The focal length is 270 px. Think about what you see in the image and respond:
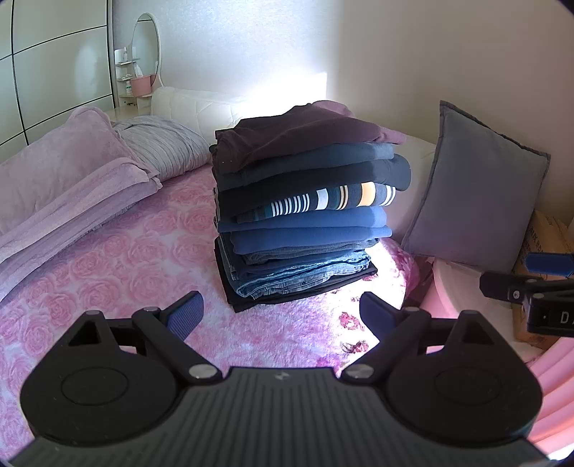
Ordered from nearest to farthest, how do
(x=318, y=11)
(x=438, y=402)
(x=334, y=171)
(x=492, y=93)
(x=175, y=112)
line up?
(x=438, y=402) → (x=334, y=171) → (x=492, y=93) → (x=318, y=11) → (x=175, y=112)

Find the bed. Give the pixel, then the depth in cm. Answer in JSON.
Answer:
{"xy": [126, 258], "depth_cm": 66.8}

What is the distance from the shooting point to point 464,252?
0.651 m

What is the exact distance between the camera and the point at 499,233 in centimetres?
58.4

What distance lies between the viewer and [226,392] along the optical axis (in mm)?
53

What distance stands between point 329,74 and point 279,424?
1.010 meters

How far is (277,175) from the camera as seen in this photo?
1.378 feet

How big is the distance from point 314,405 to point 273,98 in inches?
44.21

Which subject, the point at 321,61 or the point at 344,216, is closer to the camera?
the point at 344,216

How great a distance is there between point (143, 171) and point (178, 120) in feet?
1.492

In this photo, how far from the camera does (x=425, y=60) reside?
62.6 centimetres

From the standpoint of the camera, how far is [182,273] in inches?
25.39

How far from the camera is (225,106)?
0.982 m

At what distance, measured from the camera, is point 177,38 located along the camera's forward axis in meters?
1.068

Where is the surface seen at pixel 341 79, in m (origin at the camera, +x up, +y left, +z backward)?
(0.544, -0.201, -0.821)

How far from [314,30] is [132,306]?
105.9 centimetres

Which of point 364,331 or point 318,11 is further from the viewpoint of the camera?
point 318,11

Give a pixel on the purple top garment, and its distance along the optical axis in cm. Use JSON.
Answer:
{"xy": [298, 132], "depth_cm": 39.7}

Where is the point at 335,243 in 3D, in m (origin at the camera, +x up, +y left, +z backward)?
(-0.024, -0.104, -0.544)
